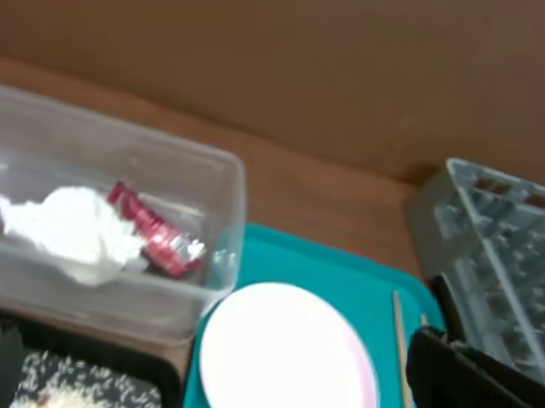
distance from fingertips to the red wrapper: 0.355 m
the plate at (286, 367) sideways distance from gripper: right: 0.071 m
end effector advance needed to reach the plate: 0.226 m
